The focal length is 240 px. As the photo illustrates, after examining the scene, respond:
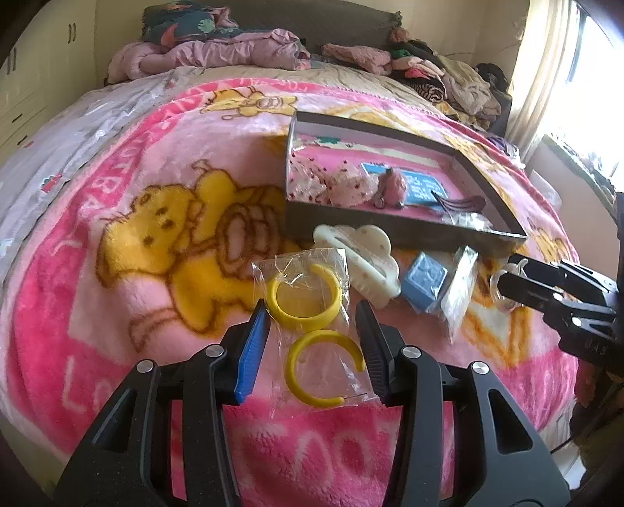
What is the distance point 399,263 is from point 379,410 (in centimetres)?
12.5

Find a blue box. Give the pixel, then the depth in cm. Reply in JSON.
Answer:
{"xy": [423, 279], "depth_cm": 16.3}

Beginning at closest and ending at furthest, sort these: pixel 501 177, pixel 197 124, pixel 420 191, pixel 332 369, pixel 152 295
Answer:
pixel 332 369, pixel 152 295, pixel 420 191, pixel 197 124, pixel 501 177

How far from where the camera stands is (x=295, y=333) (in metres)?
0.100

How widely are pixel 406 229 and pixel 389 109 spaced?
0.549m

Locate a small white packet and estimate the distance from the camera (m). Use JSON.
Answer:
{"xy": [460, 289], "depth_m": 0.171}

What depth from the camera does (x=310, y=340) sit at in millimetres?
95

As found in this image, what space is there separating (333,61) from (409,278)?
5.866ft

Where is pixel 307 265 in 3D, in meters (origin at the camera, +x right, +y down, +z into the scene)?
(-0.002, 0.008, 0.122)

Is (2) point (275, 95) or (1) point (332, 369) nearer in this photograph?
(1) point (332, 369)

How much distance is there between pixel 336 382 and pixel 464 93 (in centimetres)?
193.0

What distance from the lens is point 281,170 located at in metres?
0.272

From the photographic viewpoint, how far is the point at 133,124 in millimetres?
325

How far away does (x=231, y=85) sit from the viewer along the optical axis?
1.571 feet

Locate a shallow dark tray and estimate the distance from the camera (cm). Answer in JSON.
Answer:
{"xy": [390, 228], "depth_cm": 19.2}

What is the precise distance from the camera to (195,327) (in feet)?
0.442

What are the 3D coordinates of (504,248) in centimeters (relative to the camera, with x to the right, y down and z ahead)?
(23.3, 0.0, 22.2)

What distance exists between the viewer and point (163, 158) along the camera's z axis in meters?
0.255

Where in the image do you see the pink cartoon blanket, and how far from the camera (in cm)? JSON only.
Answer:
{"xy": [156, 234], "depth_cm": 17.7}

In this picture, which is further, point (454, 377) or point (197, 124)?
point (197, 124)

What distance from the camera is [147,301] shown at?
0.413 ft
